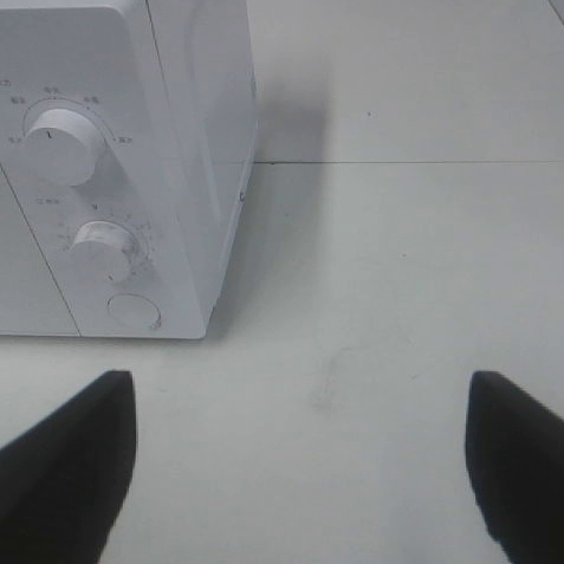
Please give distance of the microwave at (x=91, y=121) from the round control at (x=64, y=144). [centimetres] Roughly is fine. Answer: 2 centimetres
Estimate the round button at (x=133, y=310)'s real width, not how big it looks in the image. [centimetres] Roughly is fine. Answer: 4 centimetres
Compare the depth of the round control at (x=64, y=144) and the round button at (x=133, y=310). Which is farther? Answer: the round button
